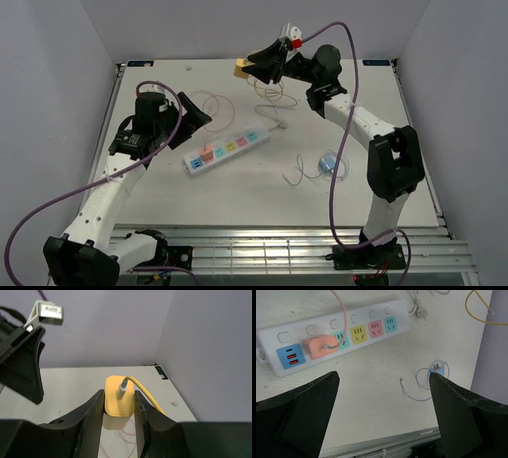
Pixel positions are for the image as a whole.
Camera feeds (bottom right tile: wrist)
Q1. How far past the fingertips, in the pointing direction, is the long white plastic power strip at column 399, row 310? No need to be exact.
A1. around 25 centimetres

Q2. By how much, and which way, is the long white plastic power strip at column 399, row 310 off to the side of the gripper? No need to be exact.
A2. 3 centimetres to the right

